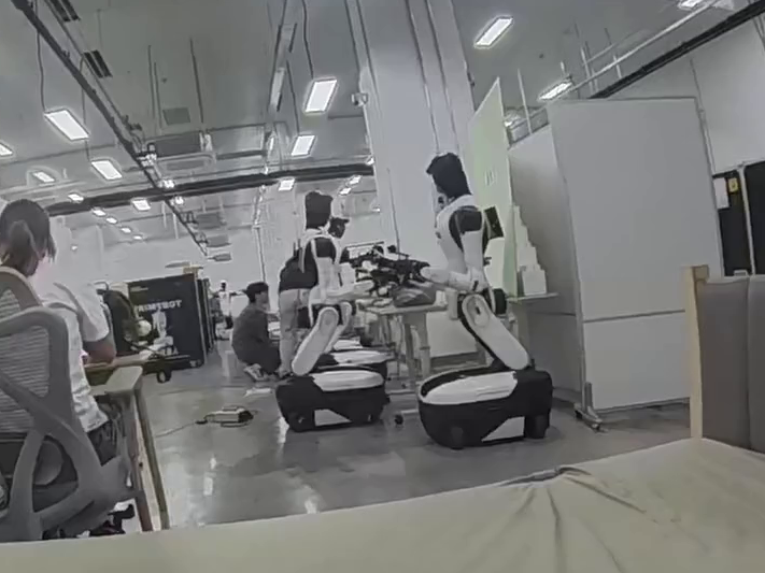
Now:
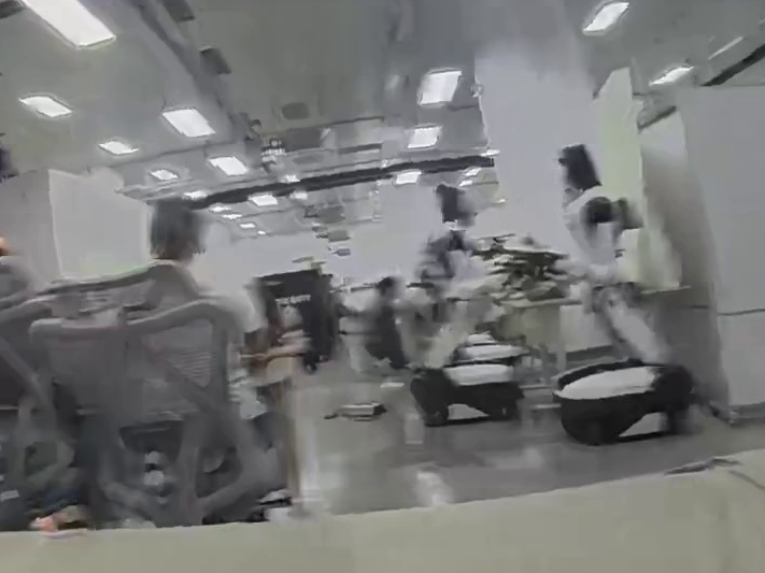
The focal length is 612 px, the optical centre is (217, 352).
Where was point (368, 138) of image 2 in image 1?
[249, 144]
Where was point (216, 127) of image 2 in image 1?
[96, 130]
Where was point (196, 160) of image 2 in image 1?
[76, 163]
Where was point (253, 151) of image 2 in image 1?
[131, 155]
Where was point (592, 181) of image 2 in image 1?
[462, 190]
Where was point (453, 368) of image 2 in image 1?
[320, 374]
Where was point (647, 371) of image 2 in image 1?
[509, 376]
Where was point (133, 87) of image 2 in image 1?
[15, 87]
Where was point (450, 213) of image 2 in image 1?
[316, 220]
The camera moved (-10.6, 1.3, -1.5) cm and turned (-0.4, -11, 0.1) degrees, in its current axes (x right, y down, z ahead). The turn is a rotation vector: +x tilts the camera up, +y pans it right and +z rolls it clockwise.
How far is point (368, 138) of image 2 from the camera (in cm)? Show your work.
In image 1: (249, 144)
Lens distortion: too large to triangulate
Depth ≈ 780.9 cm
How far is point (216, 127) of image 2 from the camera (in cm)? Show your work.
In image 1: (96, 130)
Lens distortion: too large to triangulate
Depth ≈ 800.5 cm
